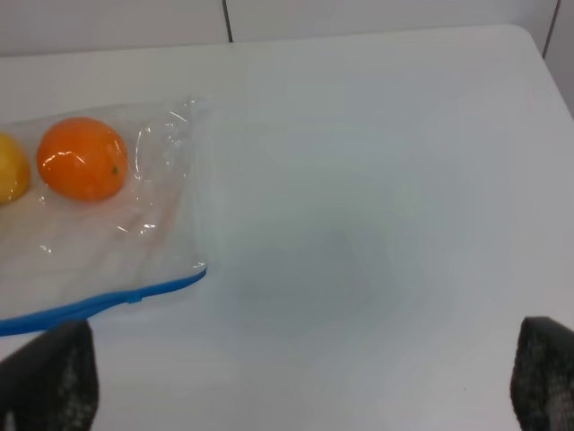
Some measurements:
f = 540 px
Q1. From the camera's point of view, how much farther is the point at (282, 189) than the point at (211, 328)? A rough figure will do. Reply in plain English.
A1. Seen from the camera, the point at (282, 189) lies further off than the point at (211, 328) by about 3 inches.

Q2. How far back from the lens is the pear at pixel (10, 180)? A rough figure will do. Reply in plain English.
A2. Seen from the camera, the pear at pixel (10, 180) lies at a depth of 19 inches.

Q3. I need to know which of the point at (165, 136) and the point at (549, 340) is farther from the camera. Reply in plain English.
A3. Between the point at (549, 340) and the point at (165, 136), the one that lies farther from the camera is the point at (165, 136).

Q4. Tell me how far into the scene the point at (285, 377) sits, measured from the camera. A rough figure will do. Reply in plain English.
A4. From where the picture was taken, the point at (285, 377) is about 15 inches away.

